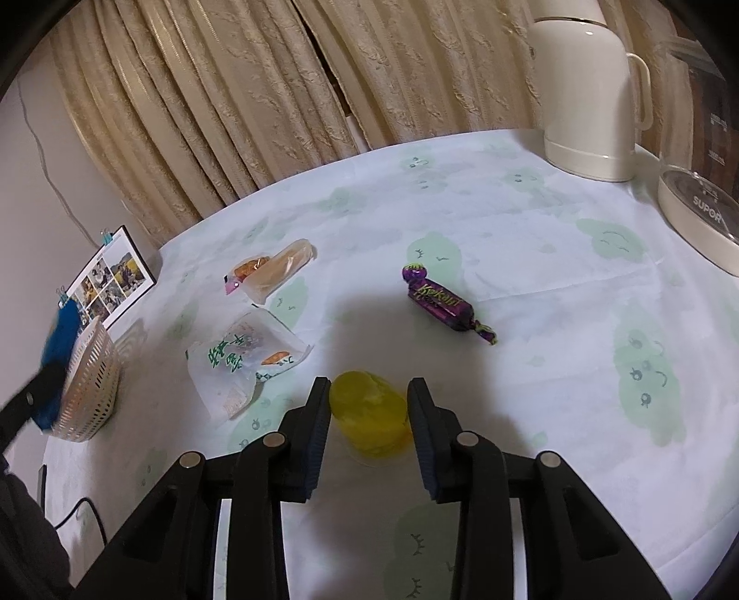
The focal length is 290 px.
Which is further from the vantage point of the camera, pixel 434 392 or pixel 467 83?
pixel 467 83

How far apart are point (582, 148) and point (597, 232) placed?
12.3 centimetres

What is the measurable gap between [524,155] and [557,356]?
0.962 feet

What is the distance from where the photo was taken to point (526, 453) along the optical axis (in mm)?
99

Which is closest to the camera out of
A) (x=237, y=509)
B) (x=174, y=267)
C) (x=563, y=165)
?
(x=237, y=509)

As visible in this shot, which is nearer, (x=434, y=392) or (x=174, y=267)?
(x=434, y=392)

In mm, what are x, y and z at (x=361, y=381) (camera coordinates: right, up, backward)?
(-3, -27, -111)

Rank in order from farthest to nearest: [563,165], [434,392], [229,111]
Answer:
[229,111] > [563,165] > [434,392]

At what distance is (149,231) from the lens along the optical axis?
0.983 metres

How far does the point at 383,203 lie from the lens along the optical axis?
29.3cm

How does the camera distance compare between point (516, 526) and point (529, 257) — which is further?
point (529, 257)

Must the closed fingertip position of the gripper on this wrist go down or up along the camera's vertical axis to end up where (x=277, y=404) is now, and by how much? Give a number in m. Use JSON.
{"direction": "down", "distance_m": 0.020}

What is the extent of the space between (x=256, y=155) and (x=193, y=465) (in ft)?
2.963

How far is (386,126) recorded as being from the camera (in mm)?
719

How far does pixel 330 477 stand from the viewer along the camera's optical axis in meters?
0.123

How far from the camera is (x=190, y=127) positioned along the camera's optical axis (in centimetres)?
63.9

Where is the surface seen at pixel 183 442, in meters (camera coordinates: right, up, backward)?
(-0.140, -0.097, -0.165)

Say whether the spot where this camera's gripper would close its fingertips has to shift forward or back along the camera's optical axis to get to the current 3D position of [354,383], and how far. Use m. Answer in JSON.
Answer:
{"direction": "back", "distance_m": 0.019}

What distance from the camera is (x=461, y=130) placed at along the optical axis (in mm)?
674

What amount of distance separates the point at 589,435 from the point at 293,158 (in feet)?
3.203

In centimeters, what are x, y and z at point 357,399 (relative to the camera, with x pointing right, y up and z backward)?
(-0.4, -3.4, -10.8)

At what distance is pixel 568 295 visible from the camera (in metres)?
0.142

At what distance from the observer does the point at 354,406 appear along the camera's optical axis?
10.7 cm

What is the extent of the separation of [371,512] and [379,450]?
0.100ft

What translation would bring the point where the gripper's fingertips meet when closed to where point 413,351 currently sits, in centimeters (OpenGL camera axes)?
(2.4, 1.5, -2.9)

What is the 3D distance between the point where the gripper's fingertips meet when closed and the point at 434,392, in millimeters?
34

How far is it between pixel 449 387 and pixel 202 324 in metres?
0.252
